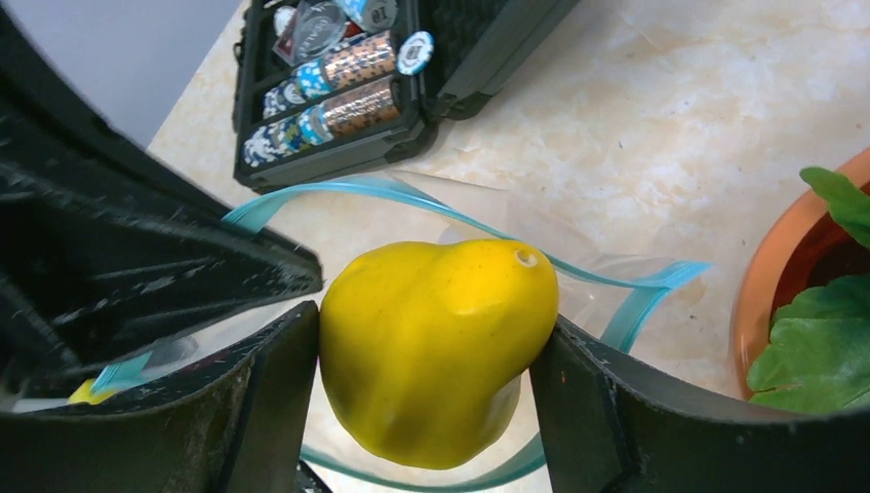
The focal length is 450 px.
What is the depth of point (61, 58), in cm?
55.7
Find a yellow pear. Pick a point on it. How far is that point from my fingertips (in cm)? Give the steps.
Where the fingertips would meet: at (423, 311), depth ≈ 14.9 cm
Yellow pear: at (435, 340), depth ≈ 10.8 cm
Forward = object depth − fingertip depth = 10.8 − 14.9 = -4.1 cm
Right of the fingertips ≈ 0.4 cm
Down from the fingertips ≈ 0.2 cm
Straight-line distance = √(forward² + right² + down²) = √((-4.1)² + 0.4² + 0.2²) = 4.1 cm
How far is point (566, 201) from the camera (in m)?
0.354
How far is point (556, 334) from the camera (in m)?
0.117
